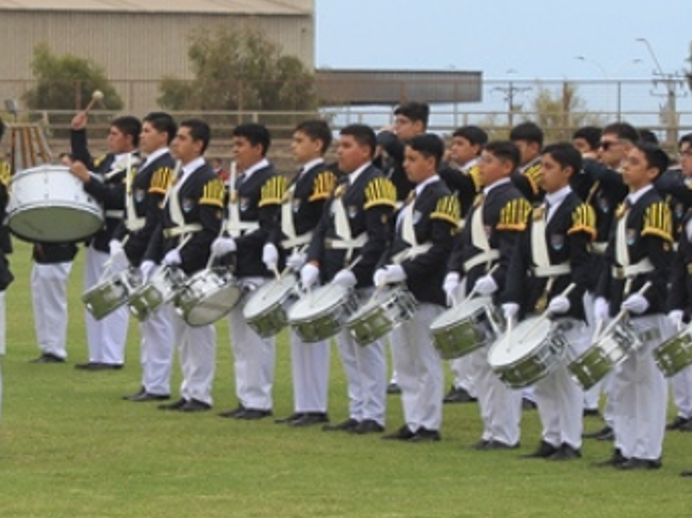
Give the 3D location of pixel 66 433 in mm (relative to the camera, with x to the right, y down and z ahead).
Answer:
(-1710, 1070, 14910)

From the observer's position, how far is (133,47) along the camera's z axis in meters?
73.7

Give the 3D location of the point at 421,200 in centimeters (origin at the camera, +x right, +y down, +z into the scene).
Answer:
(45, -35, 1481)

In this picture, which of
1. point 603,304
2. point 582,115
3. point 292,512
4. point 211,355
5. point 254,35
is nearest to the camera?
point 292,512

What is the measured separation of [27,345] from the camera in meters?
22.1

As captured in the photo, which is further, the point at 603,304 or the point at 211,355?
the point at 211,355

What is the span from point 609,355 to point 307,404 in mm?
3149

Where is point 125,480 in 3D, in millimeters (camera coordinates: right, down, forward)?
(-1145, 1152, 12681)

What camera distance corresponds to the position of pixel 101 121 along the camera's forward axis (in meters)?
53.6

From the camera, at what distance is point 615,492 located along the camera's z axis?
41.1 feet

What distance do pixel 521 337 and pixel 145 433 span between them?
269cm

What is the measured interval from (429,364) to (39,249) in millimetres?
5896

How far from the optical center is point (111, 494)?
1208 cm

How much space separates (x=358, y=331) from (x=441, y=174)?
1.36m

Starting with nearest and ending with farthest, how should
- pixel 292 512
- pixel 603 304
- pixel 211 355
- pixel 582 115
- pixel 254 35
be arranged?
pixel 292 512 < pixel 603 304 < pixel 211 355 < pixel 582 115 < pixel 254 35

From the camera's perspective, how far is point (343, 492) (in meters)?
12.3

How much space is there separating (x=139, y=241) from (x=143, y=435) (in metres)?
3.43

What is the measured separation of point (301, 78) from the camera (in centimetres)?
6659

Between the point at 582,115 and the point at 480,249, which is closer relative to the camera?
the point at 480,249

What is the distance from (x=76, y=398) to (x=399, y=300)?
140 inches

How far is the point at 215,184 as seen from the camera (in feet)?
54.2

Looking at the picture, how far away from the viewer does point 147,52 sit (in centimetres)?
7397

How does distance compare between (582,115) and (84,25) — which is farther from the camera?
(84,25)
